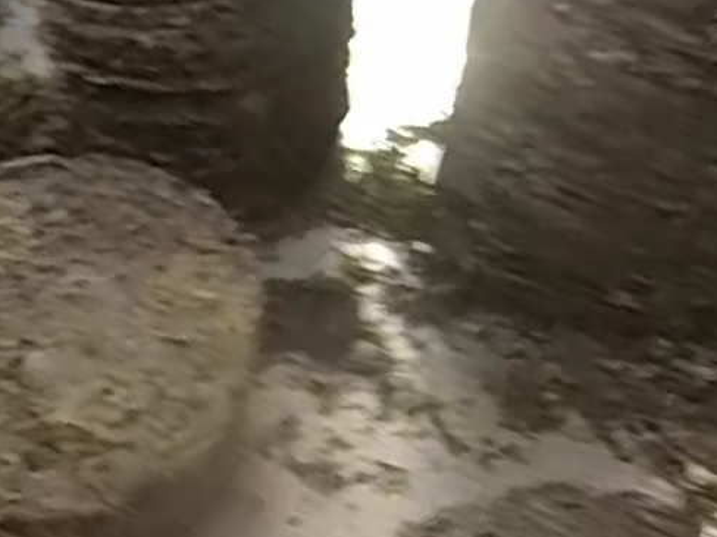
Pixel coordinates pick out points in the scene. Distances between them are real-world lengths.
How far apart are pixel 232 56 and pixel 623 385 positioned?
29.9 centimetres

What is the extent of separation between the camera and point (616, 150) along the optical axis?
19.10 inches

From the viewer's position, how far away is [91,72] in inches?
23.89

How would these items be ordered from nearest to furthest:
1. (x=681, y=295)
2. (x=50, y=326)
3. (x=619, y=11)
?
(x=619, y=11)
(x=50, y=326)
(x=681, y=295)

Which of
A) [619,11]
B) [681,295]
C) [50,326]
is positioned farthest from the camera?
[681,295]

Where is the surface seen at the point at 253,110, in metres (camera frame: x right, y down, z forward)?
(-0.065, -0.096, 0.604)

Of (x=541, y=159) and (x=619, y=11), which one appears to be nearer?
(x=619, y=11)

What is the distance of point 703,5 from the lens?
0.403 m

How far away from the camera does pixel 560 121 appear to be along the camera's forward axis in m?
0.488

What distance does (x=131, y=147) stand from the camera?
0.626 m

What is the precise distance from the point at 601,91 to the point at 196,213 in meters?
0.205

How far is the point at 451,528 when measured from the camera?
1.366 feet

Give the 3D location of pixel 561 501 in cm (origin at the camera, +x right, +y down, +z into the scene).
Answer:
(8.3, 9.7, 42.9)

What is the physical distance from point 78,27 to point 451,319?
0.288 metres

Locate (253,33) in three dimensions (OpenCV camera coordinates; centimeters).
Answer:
(-6.2, -13.6, 57.6)

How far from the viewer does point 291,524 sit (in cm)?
53.9

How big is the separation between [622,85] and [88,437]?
282 millimetres

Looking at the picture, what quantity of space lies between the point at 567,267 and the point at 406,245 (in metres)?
0.135

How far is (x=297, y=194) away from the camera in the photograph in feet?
2.188

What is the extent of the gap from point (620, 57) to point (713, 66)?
0.036 metres

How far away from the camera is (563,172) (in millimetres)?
512

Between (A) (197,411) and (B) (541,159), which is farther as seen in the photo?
(B) (541,159)

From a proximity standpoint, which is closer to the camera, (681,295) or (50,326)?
(50,326)
